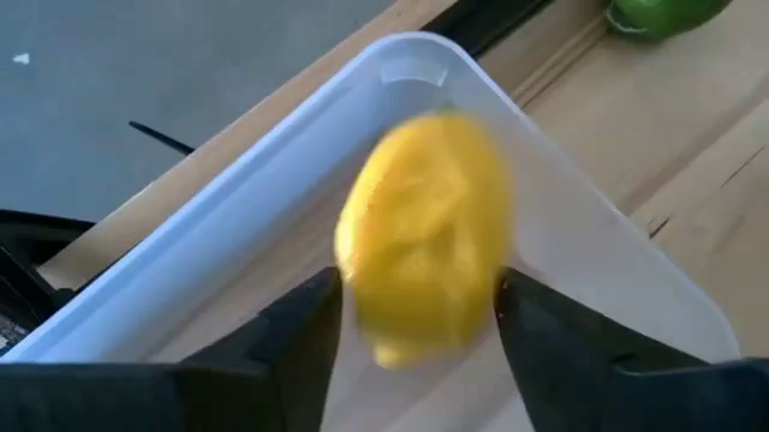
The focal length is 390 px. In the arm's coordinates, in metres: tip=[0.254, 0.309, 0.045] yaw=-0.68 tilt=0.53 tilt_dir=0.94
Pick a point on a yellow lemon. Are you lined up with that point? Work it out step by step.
Yellow lemon: at (421, 228)
Where the gripper would land: (423, 286)
Gap right in the picture: about -0.001 m
Gap up in the picture: about 0.016 m
Picture right, in the arm's axes = (cos(yaw), sin(yaw)) = (cos(-0.68), sin(-0.68)) = (0.778, -0.629)
Picture up, in the arm's axes = (-sin(yaw), cos(yaw)) = (0.629, 0.778)
Move = gap right * picture right + gap up * picture up = -0.001 * (0.778, -0.629) + 0.016 * (0.629, 0.778) = (0.009, 0.013) m
Goal = tip + move = (0.254, 0.309) + (0.009, 0.013) = (0.263, 0.322) m
Distance to move = sqrt(0.009^2 + 0.013^2) = 0.016 m
Lined up (within 0.02 m)? 0.016 < 0.02, so yes
